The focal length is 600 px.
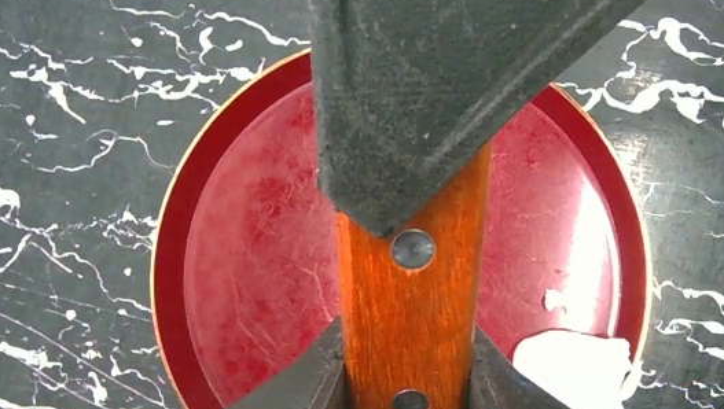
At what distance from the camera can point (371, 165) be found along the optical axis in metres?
0.08

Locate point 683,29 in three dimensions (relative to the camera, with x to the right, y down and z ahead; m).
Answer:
(0.205, -0.112, 0.371)

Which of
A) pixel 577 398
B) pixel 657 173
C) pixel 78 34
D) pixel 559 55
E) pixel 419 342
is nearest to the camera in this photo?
pixel 559 55

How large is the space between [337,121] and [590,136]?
1.013 ft

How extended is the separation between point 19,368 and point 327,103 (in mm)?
418

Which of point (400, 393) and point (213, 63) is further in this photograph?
point (213, 63)

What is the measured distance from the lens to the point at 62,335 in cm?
40.8

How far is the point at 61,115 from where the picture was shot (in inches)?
16.83

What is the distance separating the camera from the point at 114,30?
429 millimetres

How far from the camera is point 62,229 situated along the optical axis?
41.7 cm

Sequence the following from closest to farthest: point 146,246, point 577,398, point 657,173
point 577,398, point 657,173, point 146,246

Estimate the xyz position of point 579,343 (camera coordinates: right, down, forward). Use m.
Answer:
(0.133, 0.085, 0.348)

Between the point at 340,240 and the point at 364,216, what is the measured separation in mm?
12

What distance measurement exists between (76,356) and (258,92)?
213 millimetres

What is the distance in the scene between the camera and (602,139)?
0.34 meters

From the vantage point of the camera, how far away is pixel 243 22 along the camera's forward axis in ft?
1.36

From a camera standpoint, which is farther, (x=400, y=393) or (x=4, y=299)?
(x=4, y=299)

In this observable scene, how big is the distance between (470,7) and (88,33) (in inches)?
16.53

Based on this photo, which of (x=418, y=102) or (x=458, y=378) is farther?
(x=458, y=378)

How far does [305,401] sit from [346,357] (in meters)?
0.02

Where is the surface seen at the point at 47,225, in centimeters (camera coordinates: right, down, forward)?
(-21.1, 1.5, 41.9)

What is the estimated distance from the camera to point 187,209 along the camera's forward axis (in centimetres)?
39.7

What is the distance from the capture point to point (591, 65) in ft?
1.24
